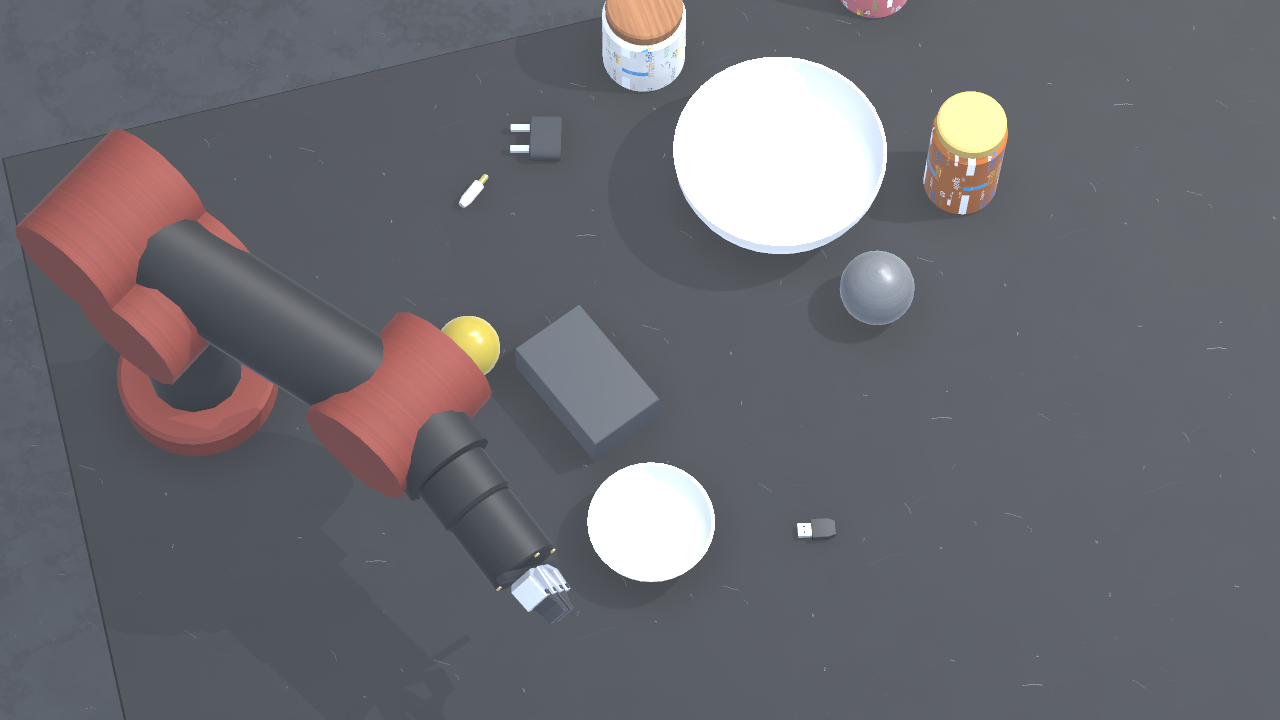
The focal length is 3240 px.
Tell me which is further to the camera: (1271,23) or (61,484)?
(61,484)

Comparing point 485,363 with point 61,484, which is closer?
point 485,363

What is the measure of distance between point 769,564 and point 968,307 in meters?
0.309

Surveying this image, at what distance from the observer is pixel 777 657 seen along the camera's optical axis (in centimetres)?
279.2

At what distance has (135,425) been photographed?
9.388 ft

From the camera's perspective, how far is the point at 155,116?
3.832 m

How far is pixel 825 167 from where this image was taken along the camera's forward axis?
9.778ft

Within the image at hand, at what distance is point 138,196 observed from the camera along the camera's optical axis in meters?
2.643

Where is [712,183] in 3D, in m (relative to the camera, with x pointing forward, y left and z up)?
(2.967, -0.066, 0.161)

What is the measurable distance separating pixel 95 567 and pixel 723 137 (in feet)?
2.264

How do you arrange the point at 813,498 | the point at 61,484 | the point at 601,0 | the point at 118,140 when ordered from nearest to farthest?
the point at 118,140 → the point at 813,498 → the point at 61,484 → the point at 601,0

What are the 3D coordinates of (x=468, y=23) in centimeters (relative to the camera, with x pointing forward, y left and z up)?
(388.5, 20.5, 40.3)

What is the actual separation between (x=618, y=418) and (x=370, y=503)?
23.1 centimetres

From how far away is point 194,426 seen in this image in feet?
9.323

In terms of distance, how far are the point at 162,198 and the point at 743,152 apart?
594 mm

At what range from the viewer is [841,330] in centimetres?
292.0

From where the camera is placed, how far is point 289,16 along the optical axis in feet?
12.758

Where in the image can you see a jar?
(965, 152)
